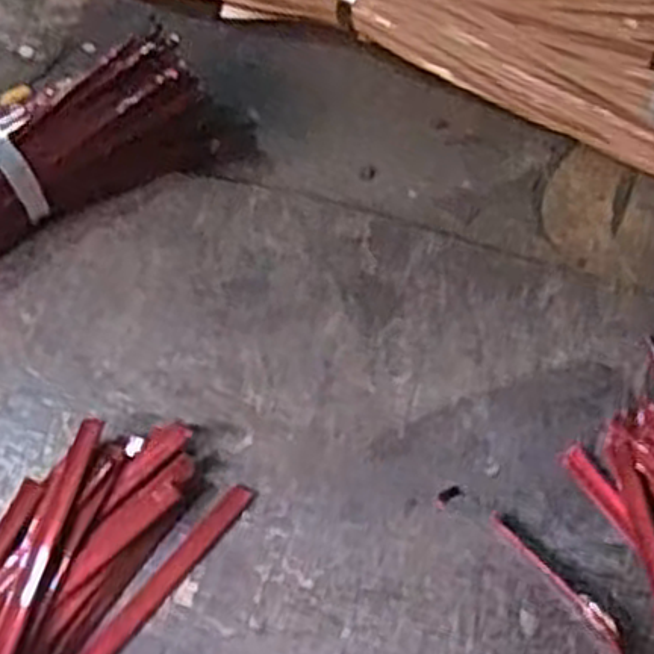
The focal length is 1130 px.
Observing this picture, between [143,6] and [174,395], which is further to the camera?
[143,6]

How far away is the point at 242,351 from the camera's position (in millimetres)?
666

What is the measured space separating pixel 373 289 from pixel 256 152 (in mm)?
153

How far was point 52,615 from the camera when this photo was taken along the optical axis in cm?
57.8

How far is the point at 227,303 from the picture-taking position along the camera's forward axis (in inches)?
26.90

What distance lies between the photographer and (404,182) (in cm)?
74.3

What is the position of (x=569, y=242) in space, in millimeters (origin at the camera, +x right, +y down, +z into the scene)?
(154, -53, 707)

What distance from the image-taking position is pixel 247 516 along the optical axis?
24.25 inches

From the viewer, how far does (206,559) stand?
1.985ft

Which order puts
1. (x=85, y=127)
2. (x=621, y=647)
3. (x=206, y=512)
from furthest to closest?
1. (x=85, y=127)
2. (x=206, y=512)
3. (x=621, y=647)

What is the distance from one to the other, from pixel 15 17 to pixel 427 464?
50.0 cm

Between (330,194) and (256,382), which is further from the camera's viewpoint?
(330,194)

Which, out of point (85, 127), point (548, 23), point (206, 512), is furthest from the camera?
point (548, 23)

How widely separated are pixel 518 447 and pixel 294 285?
0.17 m

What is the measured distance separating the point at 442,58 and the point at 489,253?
0.625 ft

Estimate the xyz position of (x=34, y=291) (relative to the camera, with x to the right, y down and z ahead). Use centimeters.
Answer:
(-17.9, -2.2, 70.7)

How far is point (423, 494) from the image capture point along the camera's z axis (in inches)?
24.13

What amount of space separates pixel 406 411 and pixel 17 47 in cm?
43.9

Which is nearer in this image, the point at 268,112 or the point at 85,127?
the point at 85,127

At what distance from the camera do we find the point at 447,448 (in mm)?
627

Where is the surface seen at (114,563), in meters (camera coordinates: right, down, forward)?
(-0.110, 0.123, 0.595)

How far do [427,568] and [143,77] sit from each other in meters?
0.35

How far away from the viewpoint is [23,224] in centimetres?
71.9
